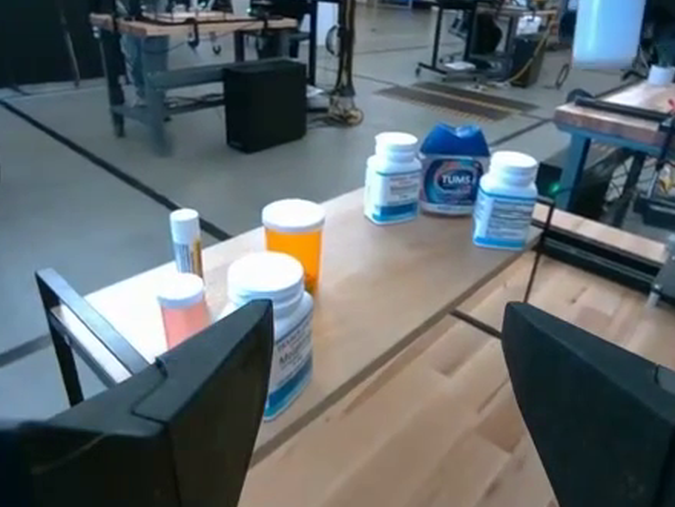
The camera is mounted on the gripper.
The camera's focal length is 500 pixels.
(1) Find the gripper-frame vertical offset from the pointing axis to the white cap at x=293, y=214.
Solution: down by 4.9 cm
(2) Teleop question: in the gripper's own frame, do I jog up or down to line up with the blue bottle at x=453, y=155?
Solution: down
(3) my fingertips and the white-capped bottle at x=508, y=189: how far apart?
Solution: 36.1 cm
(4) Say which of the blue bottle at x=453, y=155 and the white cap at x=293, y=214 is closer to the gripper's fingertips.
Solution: the white cap
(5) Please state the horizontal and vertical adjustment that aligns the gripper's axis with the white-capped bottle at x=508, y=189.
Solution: right by 12.7 cm, down by 5.4 cm
